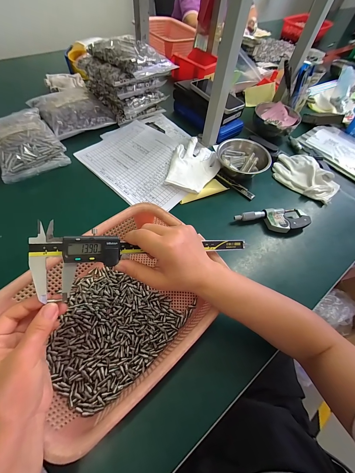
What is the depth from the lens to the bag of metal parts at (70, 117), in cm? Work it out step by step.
Edge pixels: (26, 102), (116, 122)
Real size across the view ≈ 26.2 cm
Apparent size = √((116 − 26)² + (122 − 102)²) = 92 px
Focal length ≈ 210 px
Depth = focal length × real size ÷ apparent size = 210 × 26.2 ÷ 92 = 59.8 cm
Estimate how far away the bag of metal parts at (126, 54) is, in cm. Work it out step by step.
Edge pixels: (87, 49), (176, 67)
Real size across the view ≈ 25.1 cm
Apparent size = √((176 − 87)² + (67 − 49)²) = 91 px
Depth = focal length × real size ÷ apparent size = 210 × 25.1 ÷ 91 = 57.9 cm
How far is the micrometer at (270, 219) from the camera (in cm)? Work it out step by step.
Edge pixels: (234, 220), (311, 220)
Real size across the view ≈ 16.4 cm
Apparent size = 311 − 234 = 77 px
Depth = focal length × real size ÷ apparent size = 210 × 16.4 ÷ 77 = 44.7 cm
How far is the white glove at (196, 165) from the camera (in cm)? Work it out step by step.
Edge pixels: (197, 141), (164, 182)
Real size across the view ≈ 12.8 cm
Apparent size = √((197 − 164)² + (182 − 141)²) = 53 px
Depth = focal length × real size ÷ apparent size = 210 × 12.8 ÷ 53 = 50.7 cm
